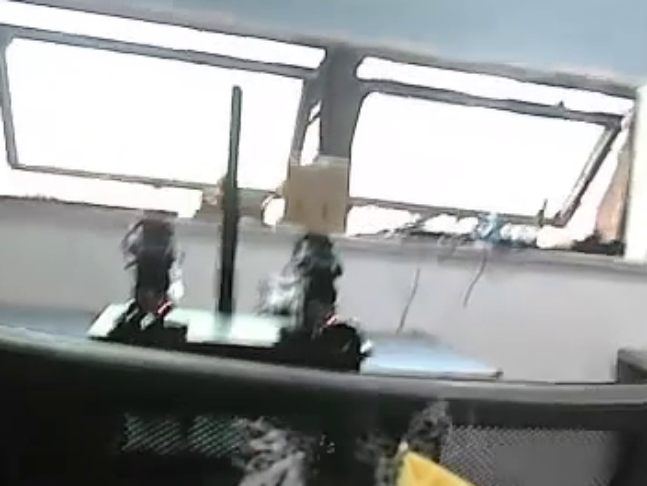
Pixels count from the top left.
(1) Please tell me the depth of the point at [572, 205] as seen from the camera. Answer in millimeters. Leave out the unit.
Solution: 2552
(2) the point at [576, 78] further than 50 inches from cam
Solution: yes
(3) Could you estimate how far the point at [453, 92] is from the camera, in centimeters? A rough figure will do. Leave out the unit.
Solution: 246
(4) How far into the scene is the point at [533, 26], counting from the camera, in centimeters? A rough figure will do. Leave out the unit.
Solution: 237
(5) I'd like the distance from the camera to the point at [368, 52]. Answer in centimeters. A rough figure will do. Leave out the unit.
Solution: 234
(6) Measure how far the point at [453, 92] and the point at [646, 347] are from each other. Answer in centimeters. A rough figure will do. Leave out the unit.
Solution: 96
